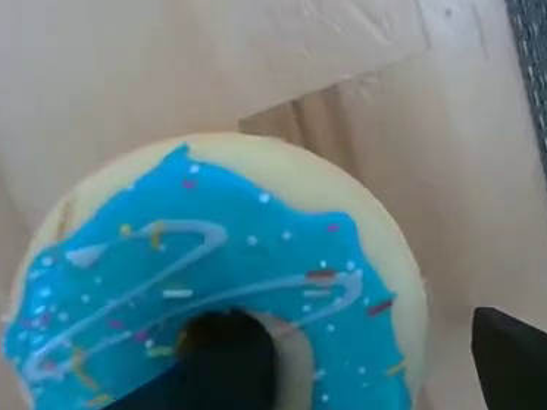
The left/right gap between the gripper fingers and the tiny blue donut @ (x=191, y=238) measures 3.3 centimetres to the left.
